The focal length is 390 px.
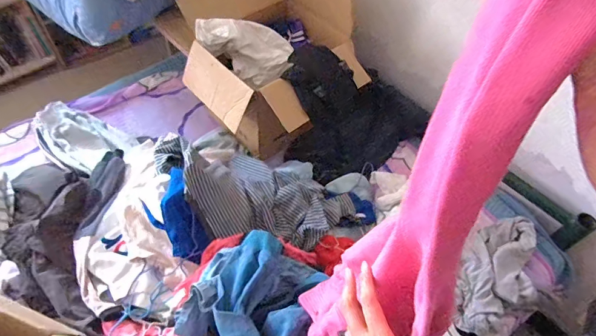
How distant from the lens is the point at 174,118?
1402mm

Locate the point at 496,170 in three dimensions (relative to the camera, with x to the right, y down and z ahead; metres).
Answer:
(0.119, 0.001, 0.232)

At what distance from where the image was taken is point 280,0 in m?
1.336

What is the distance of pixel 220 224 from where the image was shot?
98.2 centimetres

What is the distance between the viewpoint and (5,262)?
96.5cm

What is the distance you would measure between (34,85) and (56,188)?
1235 mm

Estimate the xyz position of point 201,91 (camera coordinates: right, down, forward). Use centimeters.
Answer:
(-29.4, -23.2, 117.8)

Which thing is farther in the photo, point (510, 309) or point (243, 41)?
point (243, 41)

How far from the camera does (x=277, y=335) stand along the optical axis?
2.433 feet

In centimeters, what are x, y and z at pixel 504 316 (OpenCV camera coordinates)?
(55.8, 39.9, 104.2)

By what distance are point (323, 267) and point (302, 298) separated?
26.8 centimetres

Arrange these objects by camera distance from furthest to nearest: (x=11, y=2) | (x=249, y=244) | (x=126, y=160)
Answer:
1. (x=11, y=2)
2. (x=126, y=160)
3. (x=249, y=244)

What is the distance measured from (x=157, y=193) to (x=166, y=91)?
2.094ft

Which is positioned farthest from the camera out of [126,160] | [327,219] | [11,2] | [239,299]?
[11,2]

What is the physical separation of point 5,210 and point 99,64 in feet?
4.331

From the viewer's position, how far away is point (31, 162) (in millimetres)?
1221

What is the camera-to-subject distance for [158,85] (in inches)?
57.96

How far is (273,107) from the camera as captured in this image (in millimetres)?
1087

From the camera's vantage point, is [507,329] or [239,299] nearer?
[239,299]

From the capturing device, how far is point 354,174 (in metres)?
1.251

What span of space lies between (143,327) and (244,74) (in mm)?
801

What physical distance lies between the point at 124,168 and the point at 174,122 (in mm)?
301

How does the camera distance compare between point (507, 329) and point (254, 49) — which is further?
point (254, 49)
